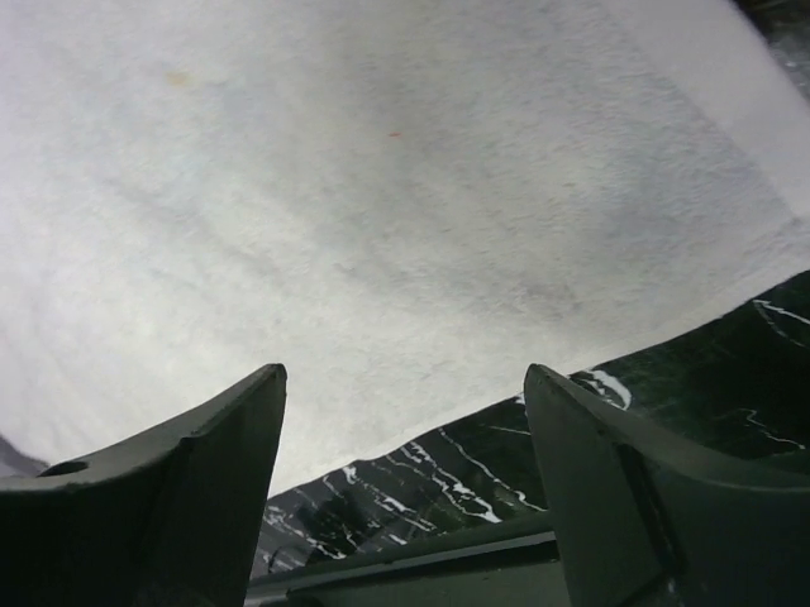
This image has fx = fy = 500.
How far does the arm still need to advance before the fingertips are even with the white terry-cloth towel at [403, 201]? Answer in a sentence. Along where the gripper points, the separation between its tips and the white terry-cloth towel at [403, 201] is 6.1 cm.
